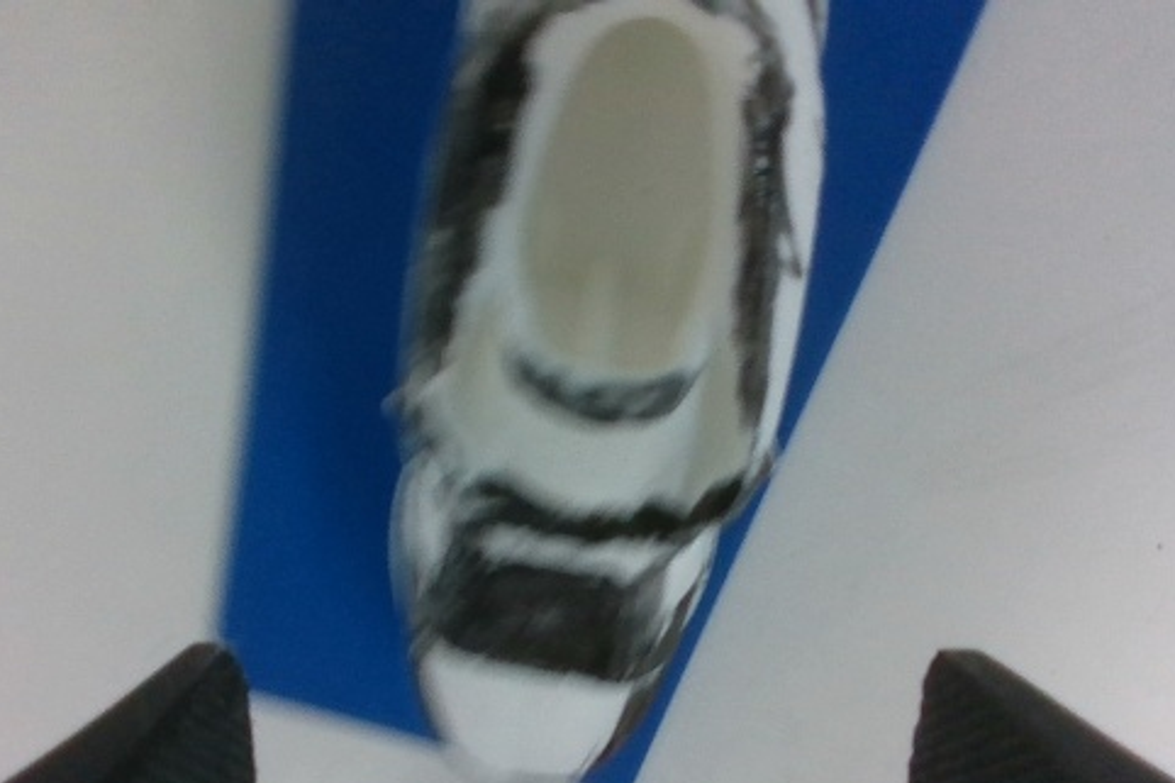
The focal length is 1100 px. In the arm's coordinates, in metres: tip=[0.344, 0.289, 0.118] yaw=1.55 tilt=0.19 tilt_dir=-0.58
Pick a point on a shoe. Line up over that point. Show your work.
Shoe: at (557, 564)
Where the gripper would land: (587, 509)
Offset right in the image ≈ -0.004 m
Offset up in the image ≈ -0.010 m
Image right, in the arm's axes = (cos(yaw), sin(yaw)) = (cos(1.55), sin(1.55)) = (0.021, 1.000)
Image up, in the arm's axes = (-sin(yaw), cos(yaw)) = (-1.000, 0.021)
Move = offset right × image right + offset up × image up = -0.004 × (0.021, 1.000) + (-0.010) × (-1.000, 0.021) = (0.010, -0.004) m
New position = tip + move = (0.344, 0.289) + (0.010, -0.004) = (0.354, 0.285) m
Length of the move = √(0.010² + (-0.004)²) = 0.011 m
Lined up before the move (within 0.02 m)? 0.011 < 0.02, so yes
